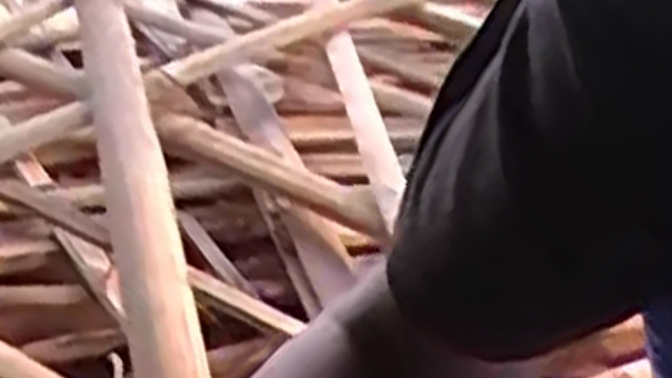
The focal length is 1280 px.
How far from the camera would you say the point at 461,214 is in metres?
0.341

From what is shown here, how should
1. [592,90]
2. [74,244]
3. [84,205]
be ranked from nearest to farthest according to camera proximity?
[592,90] → [74,244] → [84,205]

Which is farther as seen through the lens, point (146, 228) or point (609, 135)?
point (146, 228)

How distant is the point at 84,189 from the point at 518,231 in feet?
2.003

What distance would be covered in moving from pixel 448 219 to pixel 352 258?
444 mm

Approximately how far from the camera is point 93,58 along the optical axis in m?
0.904

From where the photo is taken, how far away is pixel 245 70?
0.929 metres

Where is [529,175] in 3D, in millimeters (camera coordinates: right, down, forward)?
(48, -3, 317)

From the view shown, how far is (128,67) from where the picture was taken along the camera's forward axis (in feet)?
2.887

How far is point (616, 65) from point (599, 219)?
0.038 meters

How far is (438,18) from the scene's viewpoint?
3.324ft

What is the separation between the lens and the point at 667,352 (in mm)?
384

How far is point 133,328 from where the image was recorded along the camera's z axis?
64.2 centimetres

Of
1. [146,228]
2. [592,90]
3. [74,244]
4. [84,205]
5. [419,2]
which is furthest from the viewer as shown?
[419,2]

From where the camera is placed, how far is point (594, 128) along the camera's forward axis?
0.980 ft

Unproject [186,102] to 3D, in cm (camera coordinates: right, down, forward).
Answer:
(-10.8, -6.3, 93.0)

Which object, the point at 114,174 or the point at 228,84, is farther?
the point at 228,84

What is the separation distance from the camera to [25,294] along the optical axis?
2.581ft

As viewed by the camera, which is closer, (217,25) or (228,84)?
(228,84)

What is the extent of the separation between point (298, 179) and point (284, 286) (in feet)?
0.349

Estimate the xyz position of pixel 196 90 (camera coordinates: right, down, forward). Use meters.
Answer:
(-0.096, -0.068, 0.885)
